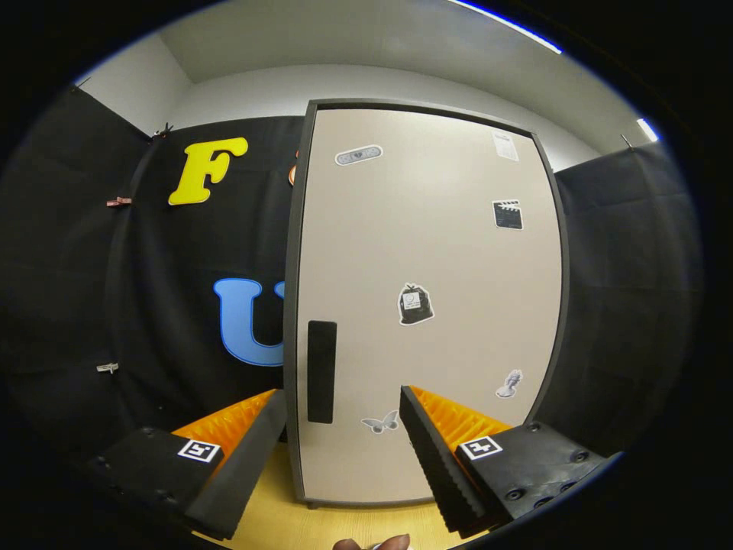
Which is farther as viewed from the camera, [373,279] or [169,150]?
[169,150]

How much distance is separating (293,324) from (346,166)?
0.225m

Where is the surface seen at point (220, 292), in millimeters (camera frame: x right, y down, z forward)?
(-451, 58, 681)

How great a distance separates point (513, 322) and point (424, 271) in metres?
0.140

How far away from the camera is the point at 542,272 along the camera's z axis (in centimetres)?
27.5

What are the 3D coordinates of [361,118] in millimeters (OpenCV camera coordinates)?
(-1, -250, 285)

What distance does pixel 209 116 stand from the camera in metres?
0.723

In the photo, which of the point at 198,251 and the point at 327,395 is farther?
the point at 198,251

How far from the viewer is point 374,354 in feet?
0.879

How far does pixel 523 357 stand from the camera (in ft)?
0.884

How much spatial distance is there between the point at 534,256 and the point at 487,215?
0.091m

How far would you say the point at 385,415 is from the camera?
0.865ft

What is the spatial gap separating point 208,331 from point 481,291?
31.65 inches

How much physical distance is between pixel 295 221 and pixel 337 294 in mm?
109

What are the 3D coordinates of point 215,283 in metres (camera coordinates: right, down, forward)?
(-0.479, 0.028, 0.696)

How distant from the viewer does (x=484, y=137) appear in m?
0.284

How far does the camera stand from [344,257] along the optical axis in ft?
0.898

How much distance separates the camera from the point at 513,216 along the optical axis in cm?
27.9

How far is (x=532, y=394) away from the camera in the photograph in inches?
10.46

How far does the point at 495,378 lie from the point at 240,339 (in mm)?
686

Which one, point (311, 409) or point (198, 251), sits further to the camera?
point (198, 251)
